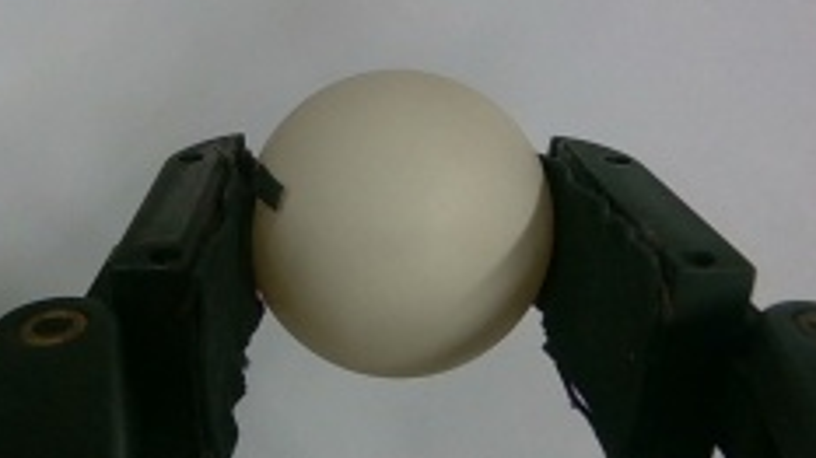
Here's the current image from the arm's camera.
A gripper closing on the ball at (404, 235) needs an opening of about 3.8 cm.
From the viewpoint of this photo, the ball at (404, 235) is 9.1 cm away.
